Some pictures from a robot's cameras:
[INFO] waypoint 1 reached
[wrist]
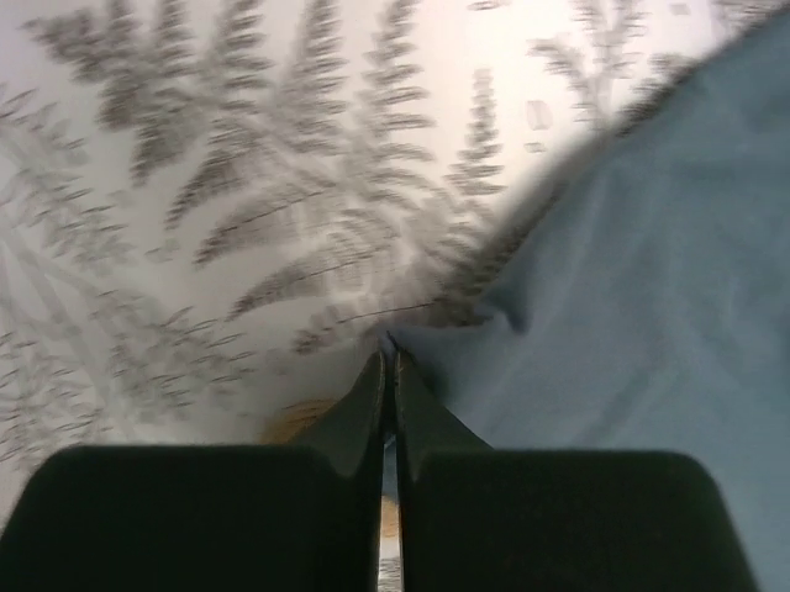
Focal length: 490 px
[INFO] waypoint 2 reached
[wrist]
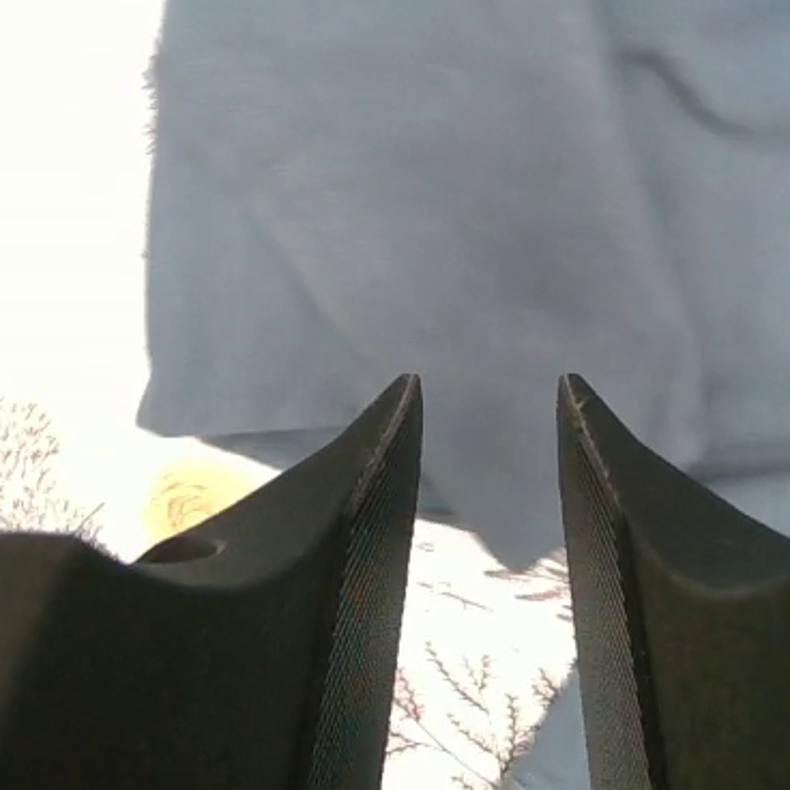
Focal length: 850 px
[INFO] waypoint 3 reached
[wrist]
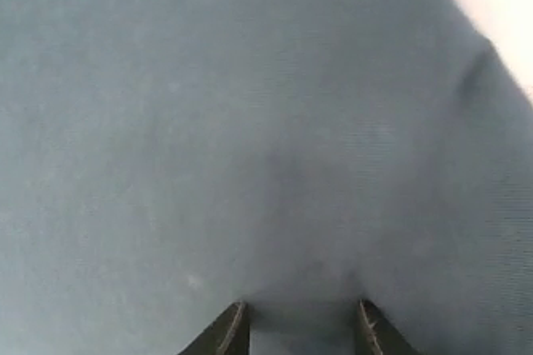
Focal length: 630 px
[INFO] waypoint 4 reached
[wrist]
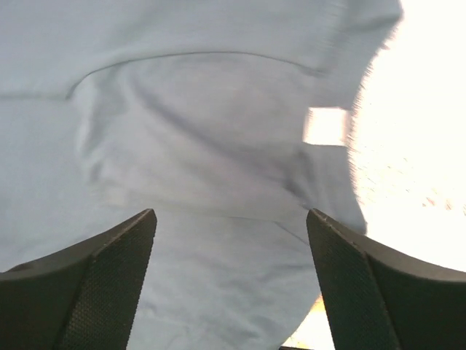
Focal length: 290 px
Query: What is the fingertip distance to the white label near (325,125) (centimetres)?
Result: 11.5
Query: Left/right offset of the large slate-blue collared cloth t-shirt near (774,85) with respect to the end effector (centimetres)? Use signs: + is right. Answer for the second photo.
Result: +6.6
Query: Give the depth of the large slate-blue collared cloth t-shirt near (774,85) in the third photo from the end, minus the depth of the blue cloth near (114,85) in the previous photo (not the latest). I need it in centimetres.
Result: 3.9
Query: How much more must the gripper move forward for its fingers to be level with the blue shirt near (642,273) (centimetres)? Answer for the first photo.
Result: 3.3
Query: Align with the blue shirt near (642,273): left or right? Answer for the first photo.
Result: right
